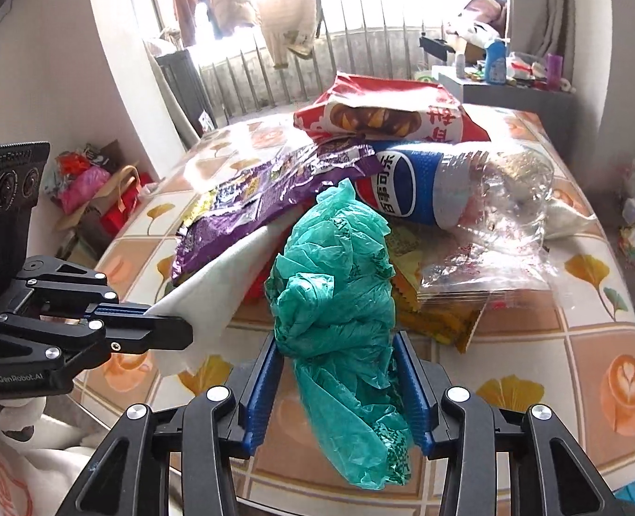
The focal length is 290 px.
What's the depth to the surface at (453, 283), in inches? 6.0 in, roughly.
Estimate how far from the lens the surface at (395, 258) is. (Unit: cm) I'd say 18.4 cm.
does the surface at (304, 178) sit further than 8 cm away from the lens Yep.
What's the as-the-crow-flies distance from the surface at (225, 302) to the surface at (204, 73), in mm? About 2743 mm apart.
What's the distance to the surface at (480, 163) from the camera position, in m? I'd say 0.142 m.
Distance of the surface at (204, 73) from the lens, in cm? I'd say 205.5 cm.
